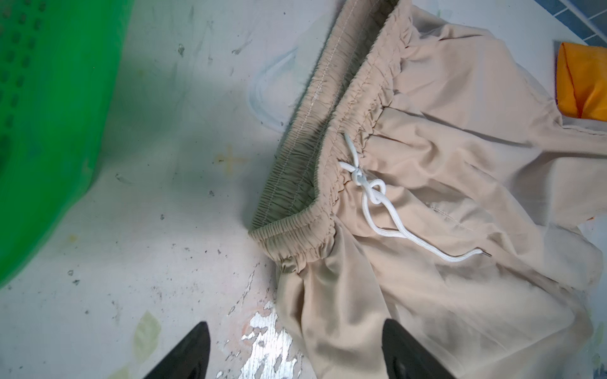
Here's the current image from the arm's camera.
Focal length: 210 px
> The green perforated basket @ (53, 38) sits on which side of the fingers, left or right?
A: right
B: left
B
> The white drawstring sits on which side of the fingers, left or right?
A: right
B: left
A
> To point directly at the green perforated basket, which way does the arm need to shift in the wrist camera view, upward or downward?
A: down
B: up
B
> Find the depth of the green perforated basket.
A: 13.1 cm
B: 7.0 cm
A
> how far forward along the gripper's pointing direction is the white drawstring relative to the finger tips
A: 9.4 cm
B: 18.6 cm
A
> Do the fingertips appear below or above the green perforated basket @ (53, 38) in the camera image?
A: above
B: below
B
